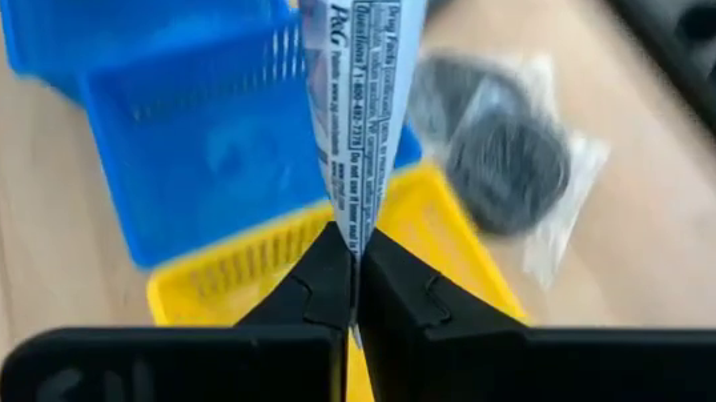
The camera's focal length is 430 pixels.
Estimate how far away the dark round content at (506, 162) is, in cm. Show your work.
True size ≈ 7.4 cm
Endpoints: (480, 119), (541, 218)
Size in the image = √((541 - 480)² + (218 - 119)²) = 116 px
Distance = focal length × true size / size in the image = 430 × 7.4 / 116 = 27.4 cm
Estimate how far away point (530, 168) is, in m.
0.278
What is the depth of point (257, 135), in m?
0.279
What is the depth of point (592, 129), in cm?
31.9
